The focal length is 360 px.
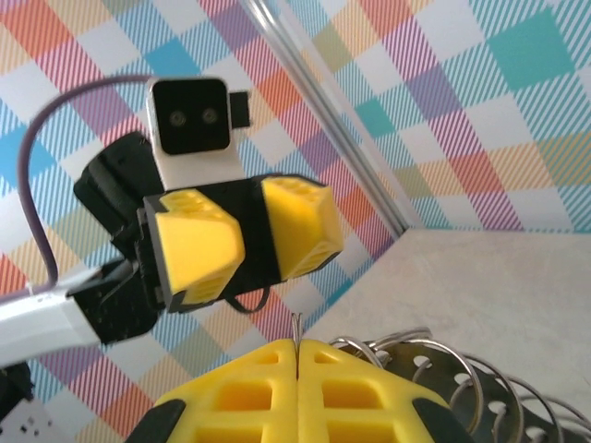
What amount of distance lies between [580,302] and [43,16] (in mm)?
1011

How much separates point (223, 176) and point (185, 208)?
0.212 ft

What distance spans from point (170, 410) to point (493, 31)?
0.618 meters

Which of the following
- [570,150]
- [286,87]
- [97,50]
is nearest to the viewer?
[570,150]

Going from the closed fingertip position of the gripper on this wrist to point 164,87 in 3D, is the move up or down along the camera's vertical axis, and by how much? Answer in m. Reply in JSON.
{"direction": "up", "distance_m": 0.107}

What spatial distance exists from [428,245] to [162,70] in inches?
27.52

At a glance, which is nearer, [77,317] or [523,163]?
[77,317]

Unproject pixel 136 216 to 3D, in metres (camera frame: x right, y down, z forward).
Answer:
(-0.113, -0.005, 0.265)

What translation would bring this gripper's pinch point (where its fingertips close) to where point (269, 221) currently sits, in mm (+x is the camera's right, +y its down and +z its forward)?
(-14, -36, 122)

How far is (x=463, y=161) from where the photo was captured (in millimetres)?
694

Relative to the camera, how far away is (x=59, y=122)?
0.694 metres

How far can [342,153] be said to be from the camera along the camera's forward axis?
0.936 metres

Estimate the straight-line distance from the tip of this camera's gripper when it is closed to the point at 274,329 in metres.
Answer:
0.802

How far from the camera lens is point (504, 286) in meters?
0.582

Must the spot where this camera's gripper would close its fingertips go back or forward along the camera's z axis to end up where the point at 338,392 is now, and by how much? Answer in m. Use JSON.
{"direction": "back", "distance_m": 0.021}

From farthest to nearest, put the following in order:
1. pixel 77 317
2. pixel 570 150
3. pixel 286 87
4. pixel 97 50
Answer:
pixel 286 87 > pixel 97 50 > pixel 570 150 > pixel 77 317

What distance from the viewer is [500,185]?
66.2 centimetres

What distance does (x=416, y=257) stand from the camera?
81.4 centimetres

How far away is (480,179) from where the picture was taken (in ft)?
2.265

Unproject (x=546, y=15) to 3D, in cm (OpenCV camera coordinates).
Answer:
(31.8, -25.9, 44.9)

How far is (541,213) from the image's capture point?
63.3 centimetres

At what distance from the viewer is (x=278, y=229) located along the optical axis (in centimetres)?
19.9

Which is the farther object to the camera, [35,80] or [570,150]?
[35,80]

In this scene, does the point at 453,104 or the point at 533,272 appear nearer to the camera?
the point at 533,272

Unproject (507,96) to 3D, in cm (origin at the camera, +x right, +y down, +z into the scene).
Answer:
(33.0, -19.3, 54.8)

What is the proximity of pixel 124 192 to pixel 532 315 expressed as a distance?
54.5cm

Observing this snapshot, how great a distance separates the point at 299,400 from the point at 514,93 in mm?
622
